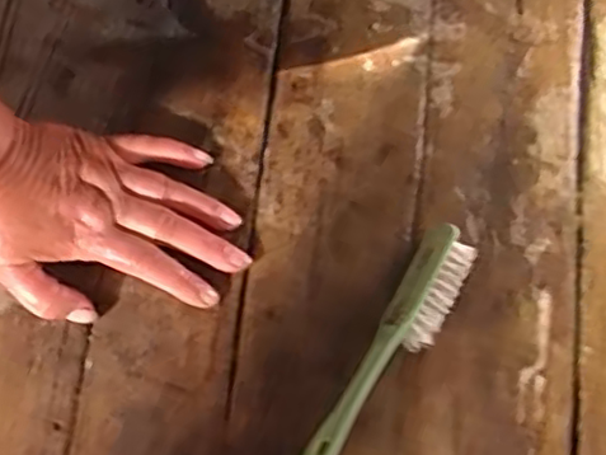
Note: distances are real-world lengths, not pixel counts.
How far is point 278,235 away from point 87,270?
0.375 feet

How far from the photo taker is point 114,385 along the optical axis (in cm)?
45.0

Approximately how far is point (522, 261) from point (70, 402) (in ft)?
0.90

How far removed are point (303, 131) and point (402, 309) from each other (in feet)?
0.42

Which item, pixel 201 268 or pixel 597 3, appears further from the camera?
pixel 597 3

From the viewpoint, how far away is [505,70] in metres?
0.51

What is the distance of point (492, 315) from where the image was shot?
46.8 centimetres

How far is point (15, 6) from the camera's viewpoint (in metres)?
0.52

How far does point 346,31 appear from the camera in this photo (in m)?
0.52

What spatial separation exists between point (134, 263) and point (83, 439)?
10.1 cm

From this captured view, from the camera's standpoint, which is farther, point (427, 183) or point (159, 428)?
point (427, 183)

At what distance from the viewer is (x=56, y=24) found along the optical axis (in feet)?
1.70

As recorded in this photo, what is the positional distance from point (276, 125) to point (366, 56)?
0.07 meters

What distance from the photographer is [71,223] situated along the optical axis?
0.44m

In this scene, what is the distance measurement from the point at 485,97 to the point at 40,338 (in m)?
0.31

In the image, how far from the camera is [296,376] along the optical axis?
45.4 centimetres

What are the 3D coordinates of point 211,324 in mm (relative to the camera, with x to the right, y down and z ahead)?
(-53, 56, 462)

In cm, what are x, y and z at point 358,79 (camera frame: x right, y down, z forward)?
(3.5, -9.4, 51.1)

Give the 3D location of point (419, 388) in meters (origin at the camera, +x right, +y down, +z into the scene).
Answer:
(0.065, 0.090, 0.454)

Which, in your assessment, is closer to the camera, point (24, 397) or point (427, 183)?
point (24, 397)

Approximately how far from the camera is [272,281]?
0.47m
